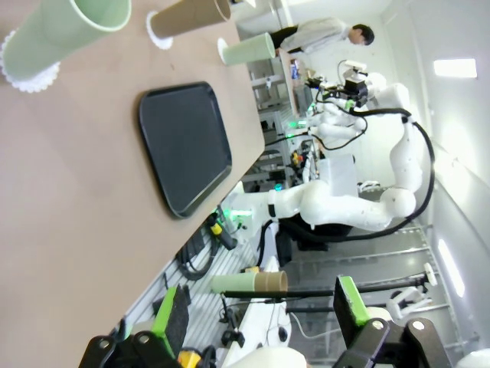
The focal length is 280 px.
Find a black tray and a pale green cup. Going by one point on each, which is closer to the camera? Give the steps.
Black tray: pixel (181, 122), depth ≈ 59.4 cm
Pale green cup: pixel (256, 49), depth ≈ 82.6 cm
Comparison: 59.4 < 82.6
Closer to the camera: black tray
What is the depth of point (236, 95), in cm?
93.9
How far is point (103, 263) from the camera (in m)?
0.358
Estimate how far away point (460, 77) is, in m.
2.317
